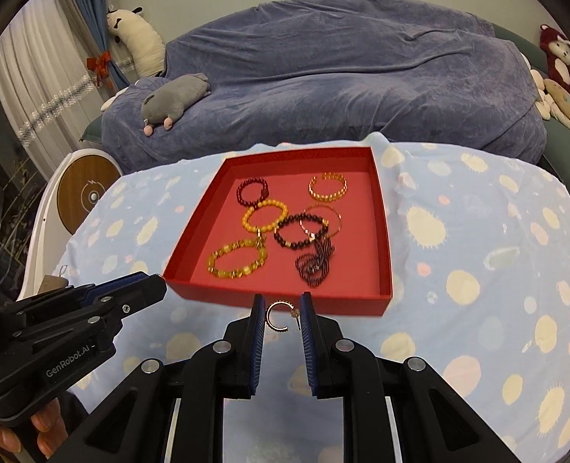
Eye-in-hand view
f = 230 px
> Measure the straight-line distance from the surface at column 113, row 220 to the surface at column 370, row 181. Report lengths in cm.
~54.6cm
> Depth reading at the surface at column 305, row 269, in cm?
~26.6cm
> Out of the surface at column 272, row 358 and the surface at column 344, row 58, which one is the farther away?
the surface at column 344, row 58
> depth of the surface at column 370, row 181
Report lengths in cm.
~33.6cm
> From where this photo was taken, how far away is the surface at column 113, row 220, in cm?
~44.9cm
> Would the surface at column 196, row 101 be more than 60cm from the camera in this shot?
yes
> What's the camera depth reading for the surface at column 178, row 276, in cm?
~26.8cm
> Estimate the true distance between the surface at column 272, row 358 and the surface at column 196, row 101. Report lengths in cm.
~126.6cm
